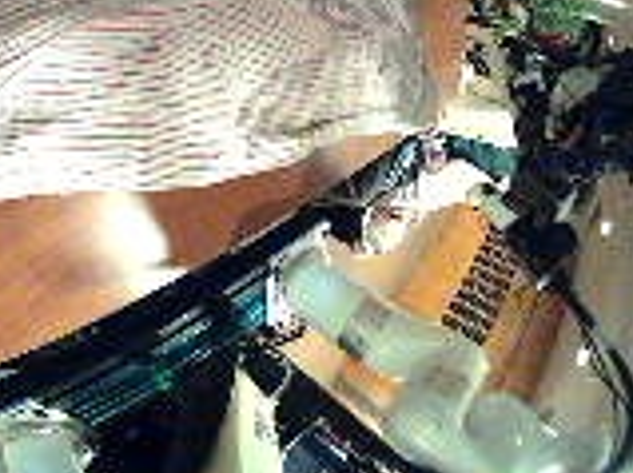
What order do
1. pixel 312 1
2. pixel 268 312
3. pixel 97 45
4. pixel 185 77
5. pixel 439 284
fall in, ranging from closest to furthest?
pixel 97 45 < pixel 185 77 < pixel 312 1 < pixel 268 312 < pixel 439 284

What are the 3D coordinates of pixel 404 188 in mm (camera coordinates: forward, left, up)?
(966, -280, 140)

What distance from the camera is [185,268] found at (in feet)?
0.781

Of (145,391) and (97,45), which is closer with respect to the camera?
(97,45)

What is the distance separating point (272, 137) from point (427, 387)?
1.154ft

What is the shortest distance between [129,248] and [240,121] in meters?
0.119

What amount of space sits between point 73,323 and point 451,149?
122.5 cm

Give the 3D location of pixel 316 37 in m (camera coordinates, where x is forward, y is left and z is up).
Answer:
(0.203, -0.008, 0.150)

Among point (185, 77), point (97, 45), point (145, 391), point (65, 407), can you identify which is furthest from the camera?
point (145, 391)

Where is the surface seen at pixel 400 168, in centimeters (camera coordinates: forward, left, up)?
(94.0, -26.5, 19.8)

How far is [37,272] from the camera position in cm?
13.8

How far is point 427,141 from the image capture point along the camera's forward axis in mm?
952

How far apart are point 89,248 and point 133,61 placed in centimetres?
12.3

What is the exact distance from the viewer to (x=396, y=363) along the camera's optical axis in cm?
39.9

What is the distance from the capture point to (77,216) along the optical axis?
14.4 cm

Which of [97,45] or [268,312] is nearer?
[97,45]

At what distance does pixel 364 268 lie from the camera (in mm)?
3220

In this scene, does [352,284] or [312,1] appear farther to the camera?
[352,284]

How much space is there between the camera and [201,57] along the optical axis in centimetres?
14.3

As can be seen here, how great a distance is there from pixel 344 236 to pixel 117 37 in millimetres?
1023

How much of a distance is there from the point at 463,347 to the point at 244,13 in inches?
17.19

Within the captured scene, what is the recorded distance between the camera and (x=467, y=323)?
501.0 cm

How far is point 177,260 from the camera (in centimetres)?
22.6
